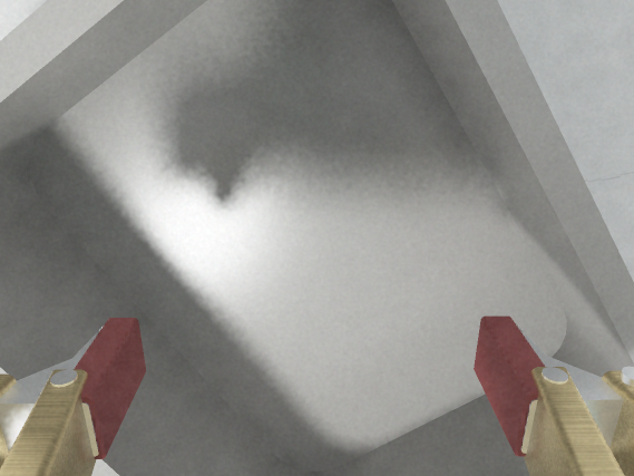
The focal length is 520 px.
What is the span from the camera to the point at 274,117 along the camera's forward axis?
0.155 meters

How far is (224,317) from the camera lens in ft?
0.595

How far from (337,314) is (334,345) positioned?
1.3 centimetres

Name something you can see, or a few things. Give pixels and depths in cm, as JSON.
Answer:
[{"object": "bin", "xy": [284, 235], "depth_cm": 17.0}]

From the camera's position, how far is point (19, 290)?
13.7 centimetres

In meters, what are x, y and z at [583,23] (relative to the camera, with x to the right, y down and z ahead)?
(0.076, -0.061, 0.148)

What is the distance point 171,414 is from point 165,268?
0.156 feet

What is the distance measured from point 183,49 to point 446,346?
0.131 metres

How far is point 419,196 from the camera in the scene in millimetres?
165

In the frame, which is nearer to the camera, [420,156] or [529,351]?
[529,351]

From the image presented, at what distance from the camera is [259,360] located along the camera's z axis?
188mm

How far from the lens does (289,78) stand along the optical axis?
0.495 ft

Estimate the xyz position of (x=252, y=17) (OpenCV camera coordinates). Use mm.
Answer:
(-18, -62, 145)

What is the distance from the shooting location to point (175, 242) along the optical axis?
0.170 meters

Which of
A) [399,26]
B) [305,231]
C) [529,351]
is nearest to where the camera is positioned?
[529,351]

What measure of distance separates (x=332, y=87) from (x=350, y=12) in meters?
0.020

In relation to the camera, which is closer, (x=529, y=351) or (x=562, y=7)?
(x=529, y=351)

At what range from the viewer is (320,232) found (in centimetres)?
16.9
